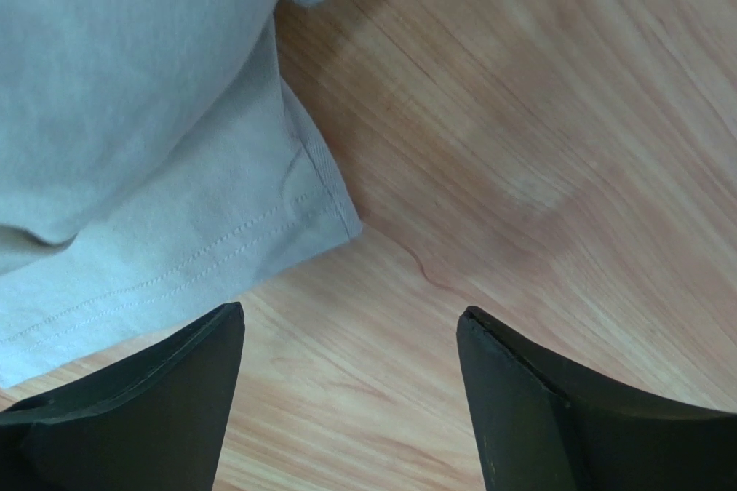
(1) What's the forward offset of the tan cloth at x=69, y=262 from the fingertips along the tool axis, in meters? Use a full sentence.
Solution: For the fingertips to be even with the tan cloth at x=69, y=262, the arm must advance 0.019 meters.
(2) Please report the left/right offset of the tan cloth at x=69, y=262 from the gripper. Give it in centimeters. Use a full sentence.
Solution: Compared with the fingertips, the tan cloth at x=69, y=262 sits off to the side by 9.6 centimeters to the left.
